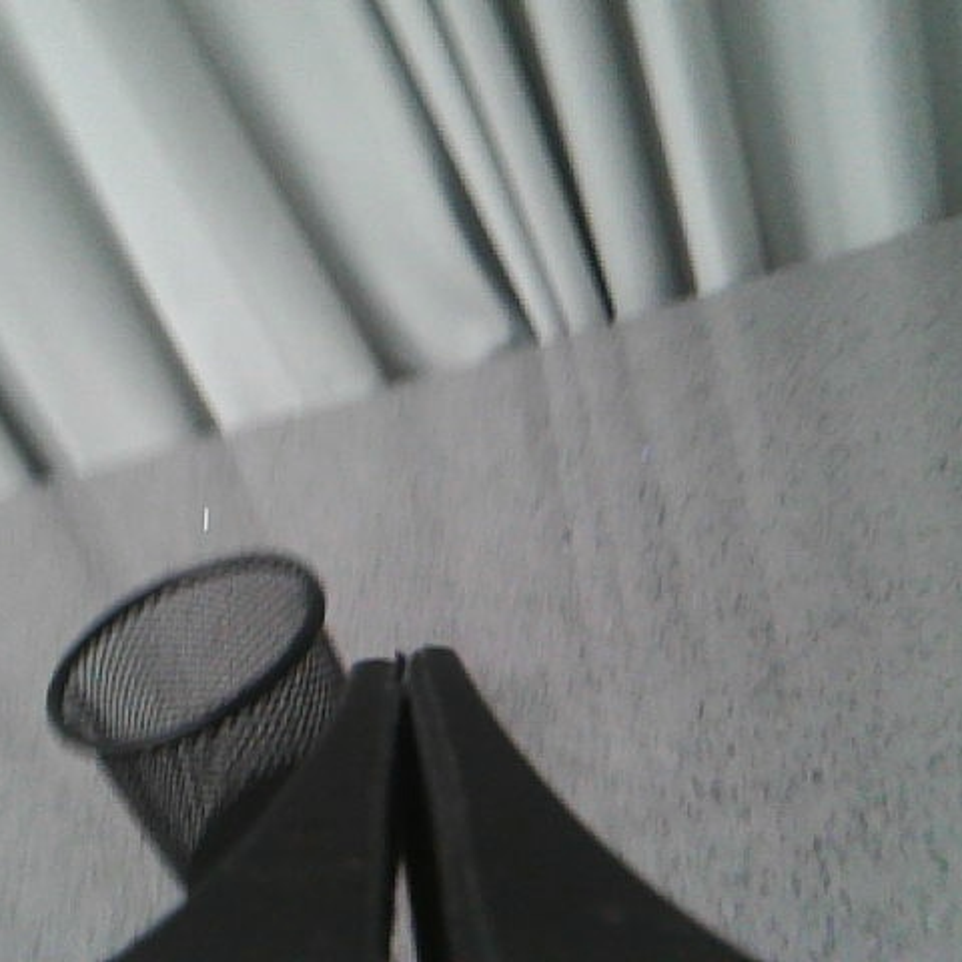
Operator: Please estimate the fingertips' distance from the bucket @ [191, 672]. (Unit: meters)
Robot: It measures 0.243m.
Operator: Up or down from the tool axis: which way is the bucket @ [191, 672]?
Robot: Shift down.
